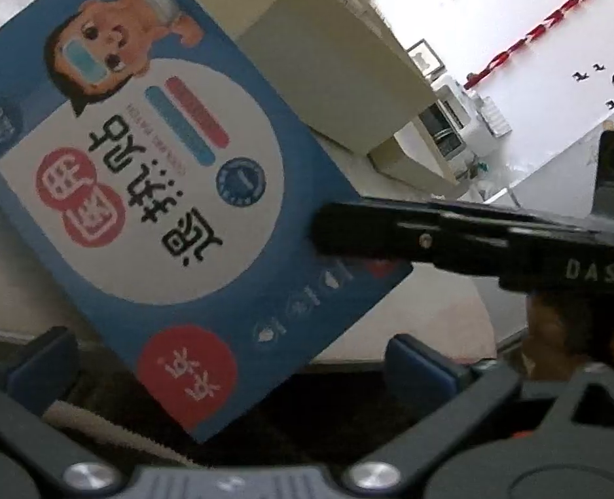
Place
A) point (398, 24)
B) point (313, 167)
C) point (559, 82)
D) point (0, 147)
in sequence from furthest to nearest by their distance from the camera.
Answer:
point (398, 24) → point (559, 82) → point (313, 167) → point (0, 147)

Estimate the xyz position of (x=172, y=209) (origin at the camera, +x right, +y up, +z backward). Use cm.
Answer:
(-4.6, 1.4, -16.3)

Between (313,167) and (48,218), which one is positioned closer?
(48,218)

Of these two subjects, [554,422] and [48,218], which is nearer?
[554,422]

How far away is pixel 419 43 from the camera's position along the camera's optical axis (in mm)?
2766

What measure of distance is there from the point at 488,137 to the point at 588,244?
87.33 inches

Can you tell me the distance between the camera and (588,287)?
0.503 ft

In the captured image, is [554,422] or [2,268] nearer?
[554,422]

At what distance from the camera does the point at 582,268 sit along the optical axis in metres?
0.152

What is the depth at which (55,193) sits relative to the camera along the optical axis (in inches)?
5.89

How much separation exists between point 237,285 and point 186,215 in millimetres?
31

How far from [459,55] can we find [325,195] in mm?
2786

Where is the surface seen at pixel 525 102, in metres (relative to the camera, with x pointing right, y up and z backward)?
(1.148, 0.728, -2.244)

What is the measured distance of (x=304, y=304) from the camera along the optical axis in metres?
0.178

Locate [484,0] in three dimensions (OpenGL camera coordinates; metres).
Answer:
(1.126, 1.463, -2.518)

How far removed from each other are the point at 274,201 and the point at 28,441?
0.124 metres

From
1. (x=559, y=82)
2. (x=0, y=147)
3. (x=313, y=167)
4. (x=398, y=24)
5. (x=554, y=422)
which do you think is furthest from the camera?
(x=398, y=24)

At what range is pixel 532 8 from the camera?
7.512 feet

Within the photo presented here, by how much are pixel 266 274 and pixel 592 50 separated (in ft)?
8.438

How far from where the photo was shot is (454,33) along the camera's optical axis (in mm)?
2636

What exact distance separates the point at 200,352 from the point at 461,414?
0.354ft

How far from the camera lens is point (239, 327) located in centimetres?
17.2

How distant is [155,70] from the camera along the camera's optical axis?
15.8 cm
